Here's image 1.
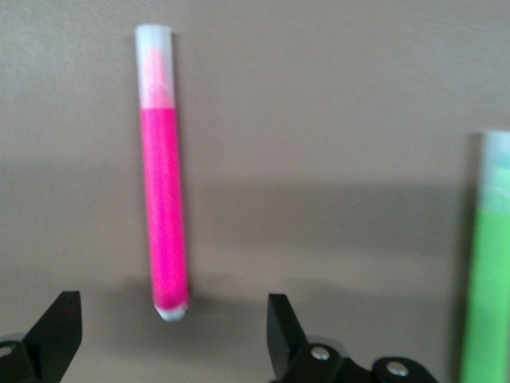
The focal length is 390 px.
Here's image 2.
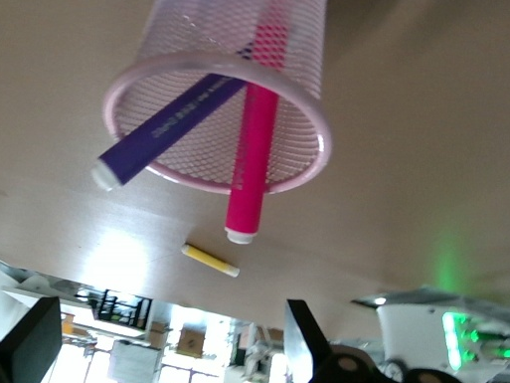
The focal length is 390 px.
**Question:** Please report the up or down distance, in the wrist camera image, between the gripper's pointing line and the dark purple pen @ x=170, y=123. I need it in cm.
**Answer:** 7.8cm up in the wrist view.

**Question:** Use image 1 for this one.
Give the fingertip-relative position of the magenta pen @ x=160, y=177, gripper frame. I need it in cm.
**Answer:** Head 0.8cm left, 5.4cm up and 1.7cm forward.

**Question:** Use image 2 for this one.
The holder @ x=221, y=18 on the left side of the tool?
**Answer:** no

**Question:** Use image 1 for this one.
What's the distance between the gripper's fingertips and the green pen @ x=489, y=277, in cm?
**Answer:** 13.9cm from the fingertips.

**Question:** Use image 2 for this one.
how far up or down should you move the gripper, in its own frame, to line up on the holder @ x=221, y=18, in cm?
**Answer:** Approximately 11.5cm up.

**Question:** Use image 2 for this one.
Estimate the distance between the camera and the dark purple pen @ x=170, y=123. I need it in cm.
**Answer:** That's 14.8cm.

